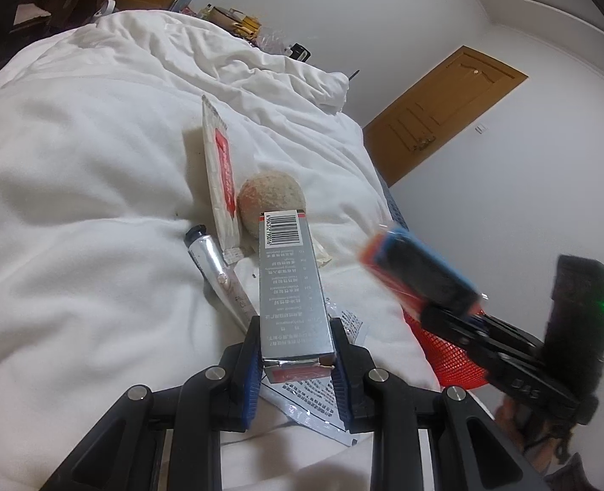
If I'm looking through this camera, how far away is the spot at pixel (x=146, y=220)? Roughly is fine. Roughly 15 cm from the viewpoint.
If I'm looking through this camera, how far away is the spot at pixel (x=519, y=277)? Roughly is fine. Roughly 105 cm from the viewpoint.
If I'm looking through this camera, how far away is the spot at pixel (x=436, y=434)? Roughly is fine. Roughly 6 cm from the viewpoint.
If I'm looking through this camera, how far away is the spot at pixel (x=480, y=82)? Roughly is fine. Roughly 156 cm from the viewpoint.
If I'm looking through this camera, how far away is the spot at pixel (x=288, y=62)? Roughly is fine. Roughly 66 cm from the viewpoint.
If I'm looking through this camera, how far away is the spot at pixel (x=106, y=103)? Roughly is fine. Roughly 12 cm from the viewpoint.
